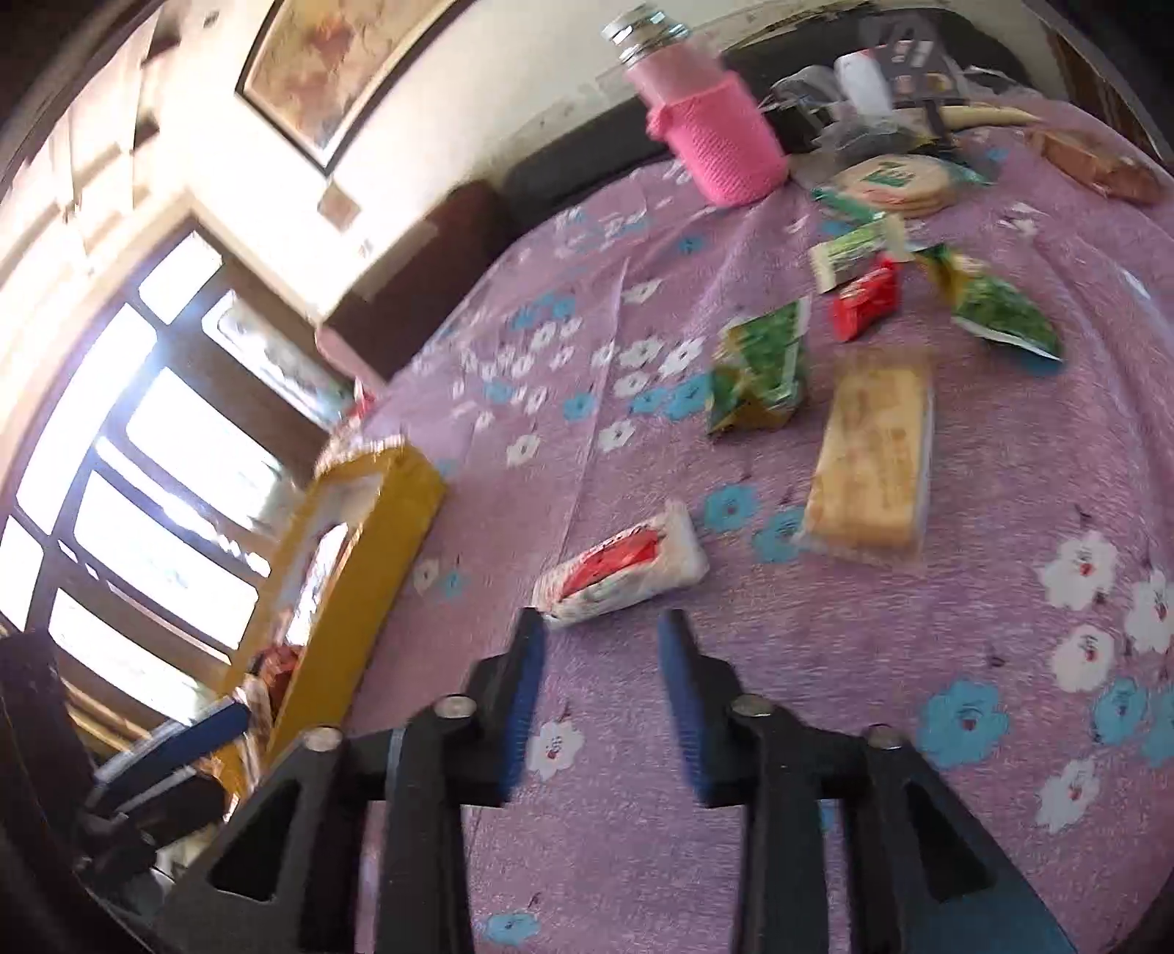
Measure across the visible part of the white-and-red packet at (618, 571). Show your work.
True size ~ 2.7 cm
Opposite edges: (600, 541), (638, 604)
Size in the image = sqrt((638 - 600)**2 + (604 - 541)**2) = 74 px
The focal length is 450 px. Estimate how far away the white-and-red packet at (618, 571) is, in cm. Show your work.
Distance = focal length * true size / size in the image = 450 * 2.7 / 74 = 16.4 cm
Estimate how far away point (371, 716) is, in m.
0.210
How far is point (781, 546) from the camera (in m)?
0.136
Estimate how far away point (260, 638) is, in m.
0.347
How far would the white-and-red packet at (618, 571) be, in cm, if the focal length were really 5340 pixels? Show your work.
Distance = focal length * true size / size in the image = 5340 * 2.7 / 74 = 194.8 cm
